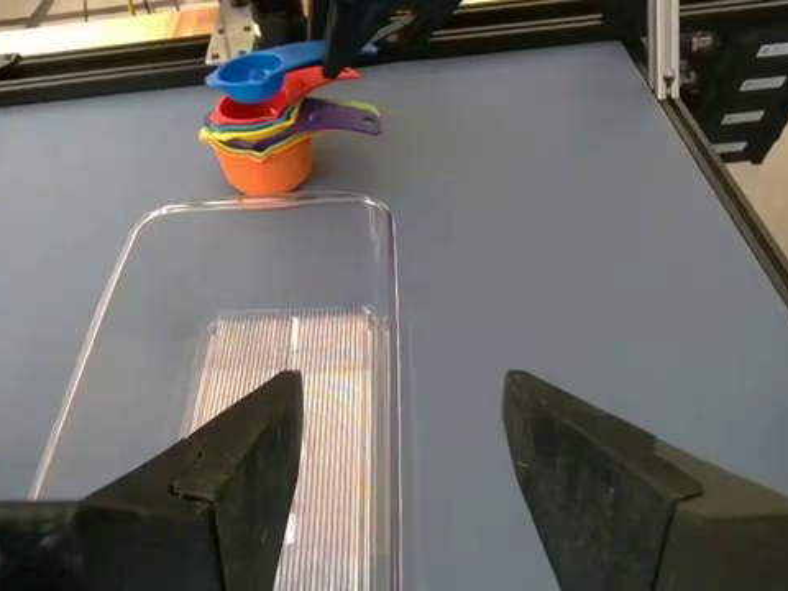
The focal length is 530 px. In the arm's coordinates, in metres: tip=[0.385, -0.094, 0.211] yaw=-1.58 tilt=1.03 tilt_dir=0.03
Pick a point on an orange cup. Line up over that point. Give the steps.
Orange cup: pixel (273, 174)
Going straight down, the gripper lands: below the image
Error right in the image ≈ -0.091 m
Error up in the image ≈ 0.295 m
Image right, in the arm's axes = (cos(yaw), sin(yaw)) = (cos(-1.58), sin(-1.58)) = (-0.009, -1.000)
Image up, in the arm's axes = (-sin(yaw), cos(yaw)) = (1.000, -0.009)
Move = error right × image right + error up × image up = -0.091 × (-0.009, -1.000) + 0.295 × (1.000, -0.009) = (0.296, 0.088) m
Target = tip + move = (0.385, -0.094) + (0.296, 0.088) = (0.681, -0.006) m
Length of the move = √(0.296² + 0.088²) = 0.309 m
Lined up to begin with (within 0.02 m)? 0.309 ≥ 0.02, so no
